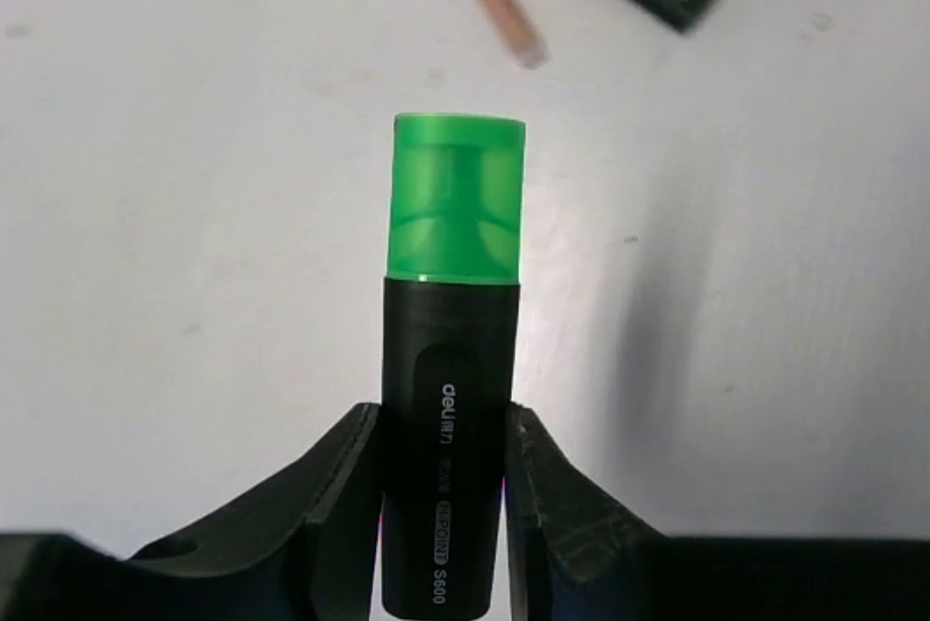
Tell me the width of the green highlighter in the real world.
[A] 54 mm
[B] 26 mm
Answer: [B]
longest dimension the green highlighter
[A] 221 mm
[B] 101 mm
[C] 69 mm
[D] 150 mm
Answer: [B]
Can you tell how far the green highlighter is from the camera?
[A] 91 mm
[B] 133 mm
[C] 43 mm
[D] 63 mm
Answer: [B]
